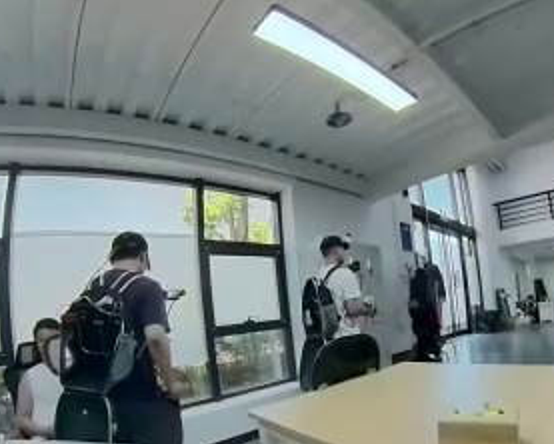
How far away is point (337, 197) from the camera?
140.87 inches

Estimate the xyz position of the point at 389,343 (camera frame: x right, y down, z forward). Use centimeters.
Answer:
(129.5, 139.9, 317.9)

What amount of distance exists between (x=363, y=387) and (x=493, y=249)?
14.252 feet

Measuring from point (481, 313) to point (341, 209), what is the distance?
2.95m

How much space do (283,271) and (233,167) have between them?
1.13 meters

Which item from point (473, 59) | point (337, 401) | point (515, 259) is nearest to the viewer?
point (337, 401)

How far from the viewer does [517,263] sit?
4075 mm

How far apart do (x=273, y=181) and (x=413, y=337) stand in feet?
8.82

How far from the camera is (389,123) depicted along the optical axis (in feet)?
8.86

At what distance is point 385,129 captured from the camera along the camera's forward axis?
278.6cm

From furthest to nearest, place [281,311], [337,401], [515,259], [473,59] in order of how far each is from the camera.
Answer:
[515,259] > [281,311] > [473,59] > [337,401]

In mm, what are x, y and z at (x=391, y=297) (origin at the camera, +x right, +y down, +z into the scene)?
(1442, 922, 3591)

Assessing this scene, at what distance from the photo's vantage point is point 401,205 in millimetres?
4277

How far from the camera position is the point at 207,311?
8.673 ft

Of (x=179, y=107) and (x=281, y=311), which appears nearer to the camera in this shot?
(x=179, y=107)

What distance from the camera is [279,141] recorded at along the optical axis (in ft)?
9.87

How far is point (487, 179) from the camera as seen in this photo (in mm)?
4406

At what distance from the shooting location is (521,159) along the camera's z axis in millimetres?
3969

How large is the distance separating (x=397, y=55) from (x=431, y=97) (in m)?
0.59

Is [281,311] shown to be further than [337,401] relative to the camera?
Yes

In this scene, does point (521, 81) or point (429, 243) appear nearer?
point (521, 81)

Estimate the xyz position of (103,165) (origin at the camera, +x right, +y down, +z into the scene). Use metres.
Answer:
(-1.410, -0.509, 2.522)

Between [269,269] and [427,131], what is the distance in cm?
207.1
